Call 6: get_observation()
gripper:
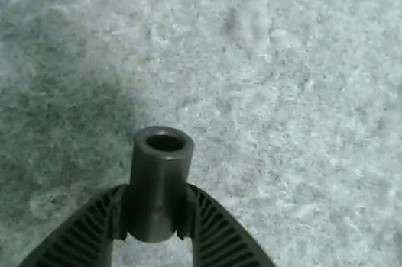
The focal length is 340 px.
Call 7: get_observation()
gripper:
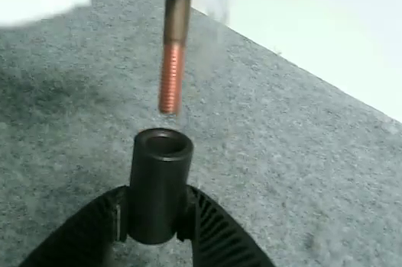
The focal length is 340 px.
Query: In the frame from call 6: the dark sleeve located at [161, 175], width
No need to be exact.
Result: 2 cm.
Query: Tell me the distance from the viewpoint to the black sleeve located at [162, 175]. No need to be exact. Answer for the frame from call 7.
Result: 11 cm.
